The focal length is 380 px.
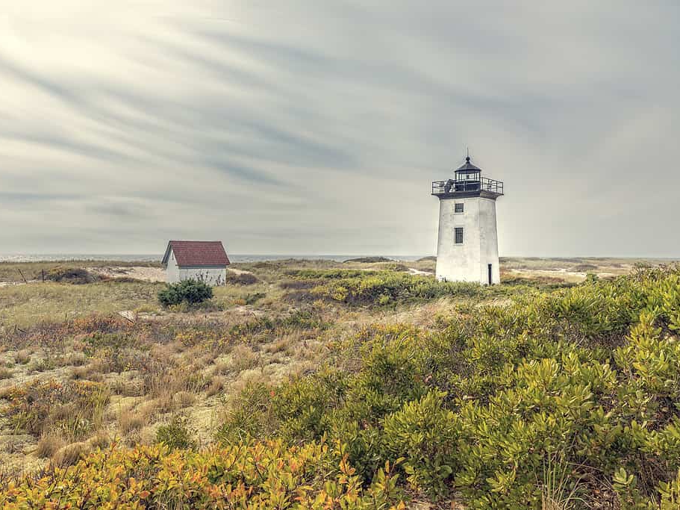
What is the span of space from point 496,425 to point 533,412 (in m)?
0.41

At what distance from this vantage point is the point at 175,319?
17.7 m

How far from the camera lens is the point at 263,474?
11.6 ft

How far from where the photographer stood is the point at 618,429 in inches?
126

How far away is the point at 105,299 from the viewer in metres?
23.7

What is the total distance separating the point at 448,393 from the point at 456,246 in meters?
23.0

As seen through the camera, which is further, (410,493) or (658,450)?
(410,493)

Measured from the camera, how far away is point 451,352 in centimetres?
651

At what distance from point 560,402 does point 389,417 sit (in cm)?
162

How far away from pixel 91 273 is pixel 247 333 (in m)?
30.7

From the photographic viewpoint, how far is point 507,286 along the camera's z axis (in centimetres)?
2361

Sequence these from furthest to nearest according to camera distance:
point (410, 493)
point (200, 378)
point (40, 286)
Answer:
point (40, 286) → point (200, 378) → point (410, 493)

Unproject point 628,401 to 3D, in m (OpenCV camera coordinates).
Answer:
(2.61, 1.33, 3.56)

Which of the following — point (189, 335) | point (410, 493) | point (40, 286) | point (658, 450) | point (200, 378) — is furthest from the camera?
point (40, 286)

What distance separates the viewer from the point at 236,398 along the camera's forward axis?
7679 millimetres

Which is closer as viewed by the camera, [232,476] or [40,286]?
[232,476]

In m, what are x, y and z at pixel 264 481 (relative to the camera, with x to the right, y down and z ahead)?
(-0.71, 2.12, 3.52)

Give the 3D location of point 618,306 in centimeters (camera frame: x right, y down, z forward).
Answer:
(384, 72, 541)

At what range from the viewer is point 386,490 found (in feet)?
10.4

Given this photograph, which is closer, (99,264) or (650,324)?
(650,324)

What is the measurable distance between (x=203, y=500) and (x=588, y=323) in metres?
5.24

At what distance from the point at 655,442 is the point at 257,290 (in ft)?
92.2

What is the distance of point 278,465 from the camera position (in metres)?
3.45
